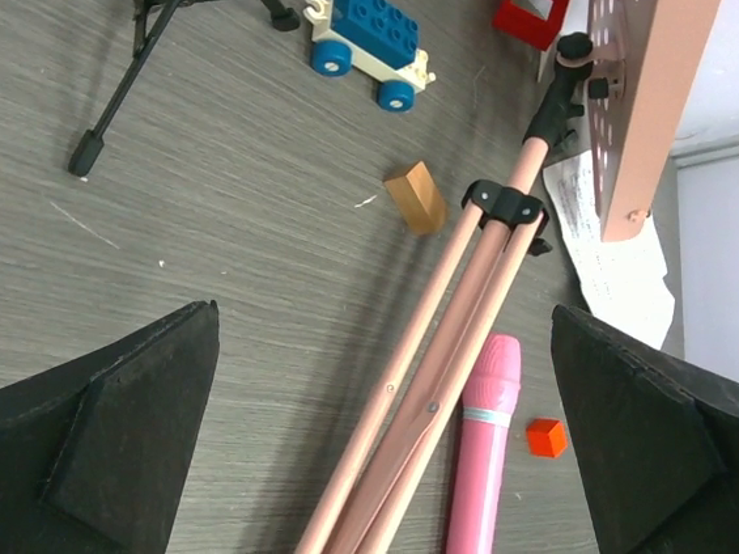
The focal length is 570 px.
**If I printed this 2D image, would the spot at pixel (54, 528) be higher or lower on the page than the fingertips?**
lower

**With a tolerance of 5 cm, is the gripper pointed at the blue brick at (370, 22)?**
no

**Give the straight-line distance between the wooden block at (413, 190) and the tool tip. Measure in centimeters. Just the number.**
27.4

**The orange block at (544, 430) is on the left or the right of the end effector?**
right

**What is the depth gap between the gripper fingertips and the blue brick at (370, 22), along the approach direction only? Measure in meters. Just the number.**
0.268

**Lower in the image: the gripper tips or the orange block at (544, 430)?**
the orange block at (544, 430)

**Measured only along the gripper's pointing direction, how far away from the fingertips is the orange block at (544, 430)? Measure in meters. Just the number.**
0.116

